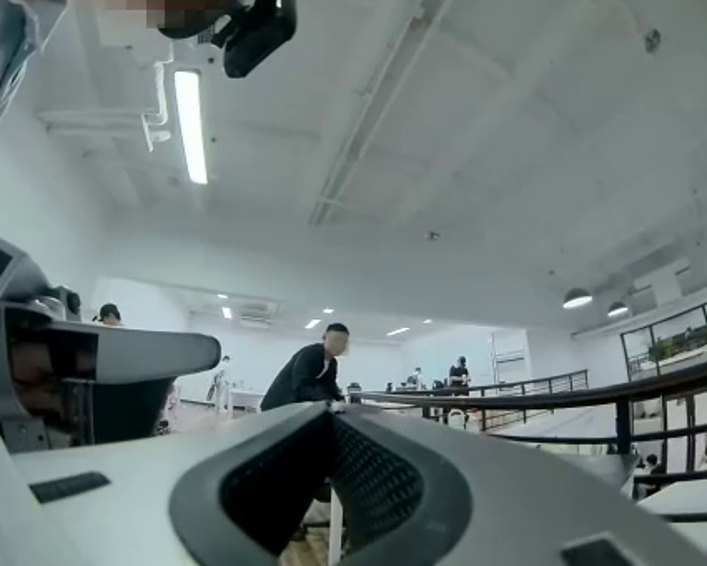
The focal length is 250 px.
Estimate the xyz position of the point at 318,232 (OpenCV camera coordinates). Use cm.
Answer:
(-52.5, -77.5, 375.3)

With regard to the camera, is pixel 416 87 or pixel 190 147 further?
pixel 416 87

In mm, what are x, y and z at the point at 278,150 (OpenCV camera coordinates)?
(-831, -1514, 2586)

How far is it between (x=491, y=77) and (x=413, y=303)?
10.526 feet

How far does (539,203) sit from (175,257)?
5.451 m

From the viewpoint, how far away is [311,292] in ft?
11.548

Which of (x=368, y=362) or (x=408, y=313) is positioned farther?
(x=368, y=362)

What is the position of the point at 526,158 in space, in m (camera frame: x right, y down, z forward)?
(2.267, -1.577, 2.768)

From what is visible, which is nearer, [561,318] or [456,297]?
[456,297]

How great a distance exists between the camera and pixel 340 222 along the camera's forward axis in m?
3.912

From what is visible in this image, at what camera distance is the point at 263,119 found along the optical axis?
86.00 inches

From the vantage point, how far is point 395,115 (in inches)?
93.62

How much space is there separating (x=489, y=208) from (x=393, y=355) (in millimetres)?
4516

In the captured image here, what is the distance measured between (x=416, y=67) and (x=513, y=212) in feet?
9.319

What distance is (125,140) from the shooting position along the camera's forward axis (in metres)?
1.929

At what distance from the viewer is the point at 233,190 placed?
3.069 metres

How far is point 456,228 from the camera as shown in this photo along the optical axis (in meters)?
4.207

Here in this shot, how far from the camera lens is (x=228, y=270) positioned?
3130 millimetres

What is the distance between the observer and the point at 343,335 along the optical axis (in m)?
1.926

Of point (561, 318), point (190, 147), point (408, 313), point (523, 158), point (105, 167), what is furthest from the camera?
point (561, 318)

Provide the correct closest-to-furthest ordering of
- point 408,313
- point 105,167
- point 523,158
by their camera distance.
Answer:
point 105,167
point 523,158
point 408,313

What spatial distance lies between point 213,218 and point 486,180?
387.8 cm

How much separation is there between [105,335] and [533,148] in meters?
3.869
